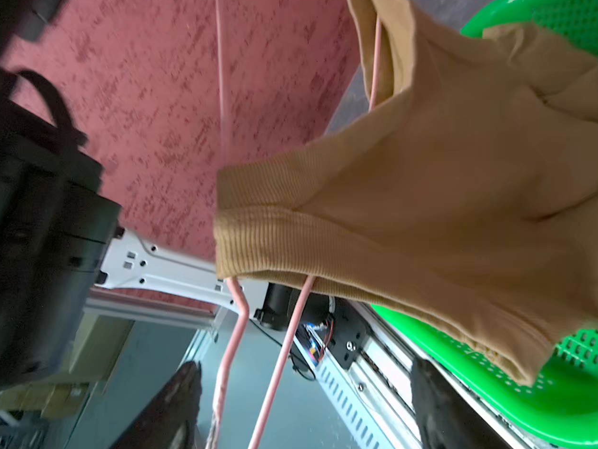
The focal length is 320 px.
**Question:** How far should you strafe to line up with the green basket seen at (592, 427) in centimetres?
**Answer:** right 18.9

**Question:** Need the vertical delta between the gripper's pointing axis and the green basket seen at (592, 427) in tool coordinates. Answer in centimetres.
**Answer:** down 13.2

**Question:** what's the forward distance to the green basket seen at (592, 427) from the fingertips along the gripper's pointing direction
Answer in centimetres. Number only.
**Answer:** 6.3

